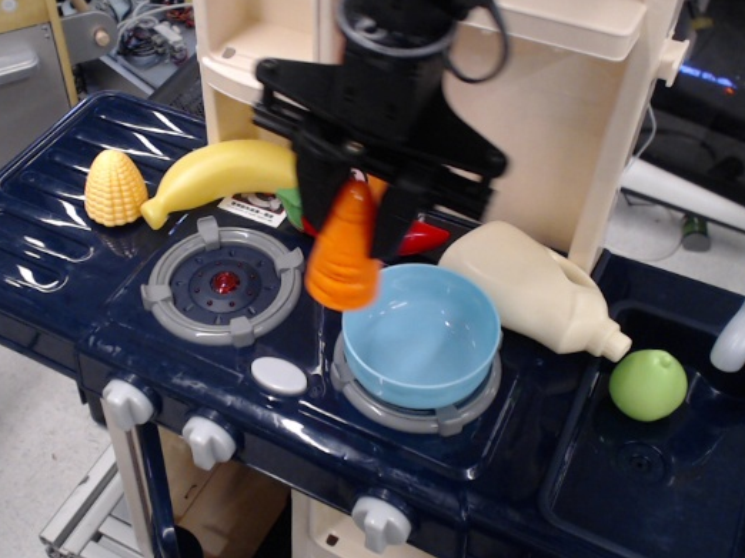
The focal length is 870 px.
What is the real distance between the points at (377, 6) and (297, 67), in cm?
6.4
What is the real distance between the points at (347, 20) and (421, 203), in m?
0.078
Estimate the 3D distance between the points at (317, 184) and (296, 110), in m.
0.031
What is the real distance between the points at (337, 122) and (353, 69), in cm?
2.6
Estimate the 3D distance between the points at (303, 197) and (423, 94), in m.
0.071
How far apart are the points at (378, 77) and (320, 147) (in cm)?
4.7
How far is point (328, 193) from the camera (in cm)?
36.1
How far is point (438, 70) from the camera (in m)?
0.319
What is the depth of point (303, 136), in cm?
33.2
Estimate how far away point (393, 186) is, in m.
0.325
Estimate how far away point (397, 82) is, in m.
0.294
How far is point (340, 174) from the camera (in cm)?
36.6
